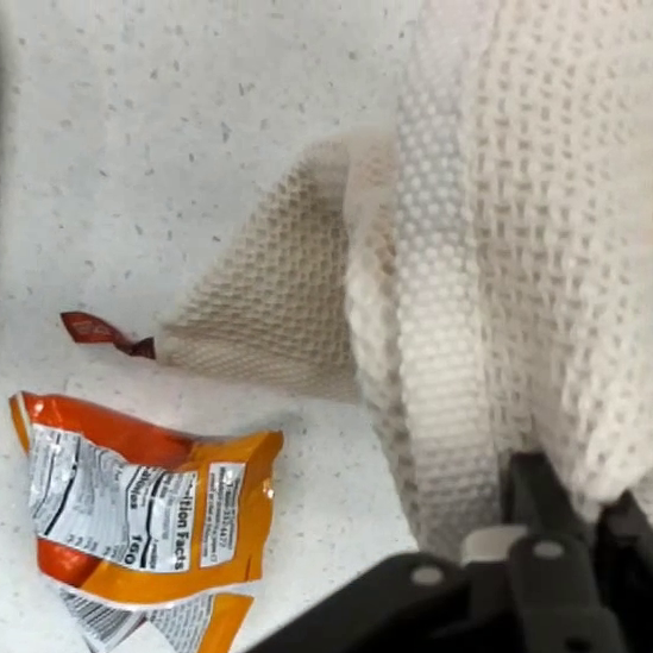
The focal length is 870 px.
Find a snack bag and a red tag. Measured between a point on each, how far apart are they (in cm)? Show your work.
Snack bag: at (146, 495), depth ≈ 34.1 cm
Red tag: at (89, 331), depth ≈ 33.6 cm
Gap across the image ≈ 6.7 cm
Depth gap = 34.1 - 33.6 = 0.5 cm
Distance = √(gap across the image² + depth gap²) = √(6.7² + 0.5²) = 6.7 cm
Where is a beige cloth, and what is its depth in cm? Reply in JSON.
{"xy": [438, 283], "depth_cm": 15.7}
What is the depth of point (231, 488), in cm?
34.5
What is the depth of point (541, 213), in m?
0.147
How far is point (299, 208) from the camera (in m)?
0.210
